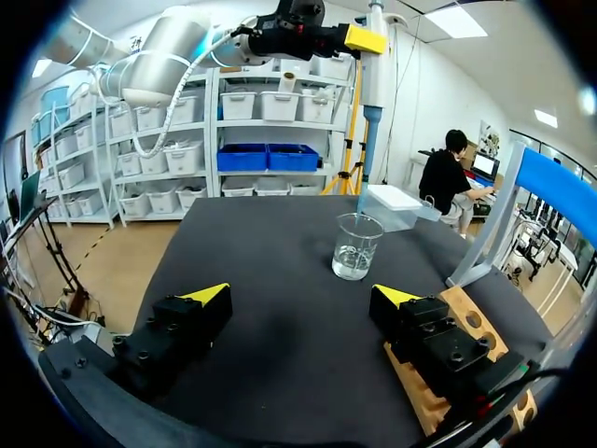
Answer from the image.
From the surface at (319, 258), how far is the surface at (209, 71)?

1645 millimetres

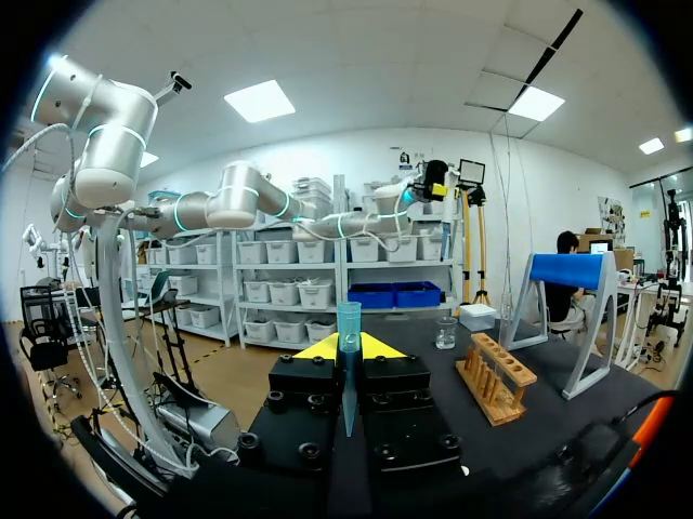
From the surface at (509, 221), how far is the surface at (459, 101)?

1569 millimetres

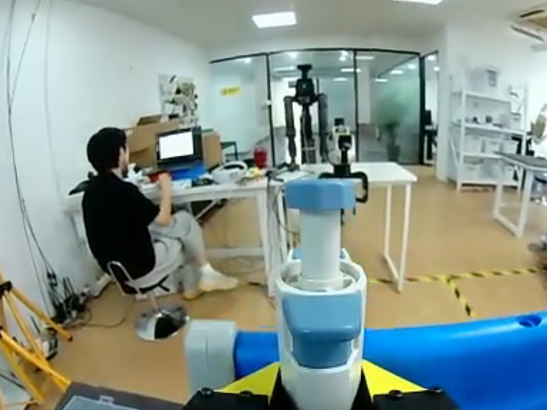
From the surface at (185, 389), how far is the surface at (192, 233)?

886 millimetres

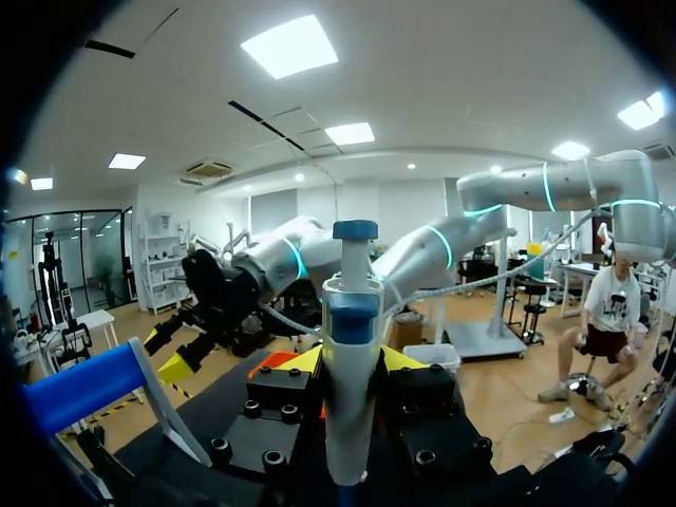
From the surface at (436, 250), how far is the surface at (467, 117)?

2719 millimetres

